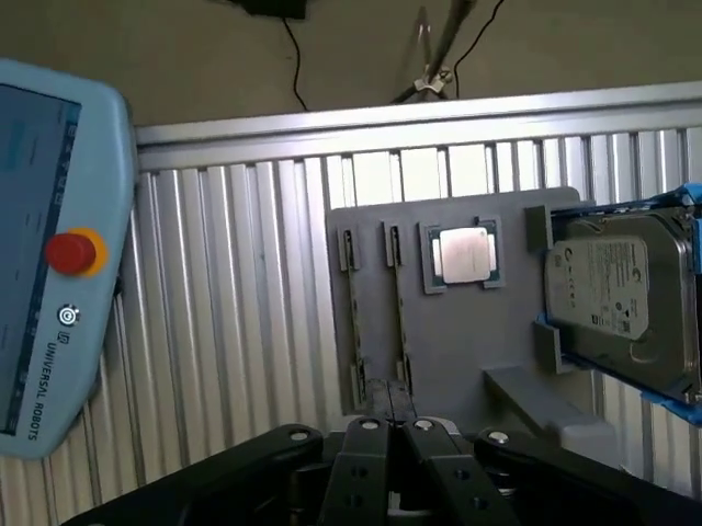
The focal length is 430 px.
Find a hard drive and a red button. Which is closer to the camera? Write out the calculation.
Hard drive: at (622, 279), depth: about 25.1 cm
Red button: at (69, 252), depth: about 29.9 cm
Compare the depths: 25.1 < 29.9
Answer: hard drive
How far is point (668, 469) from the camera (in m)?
0.369
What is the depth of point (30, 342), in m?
0.326
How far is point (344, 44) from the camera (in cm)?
117.5
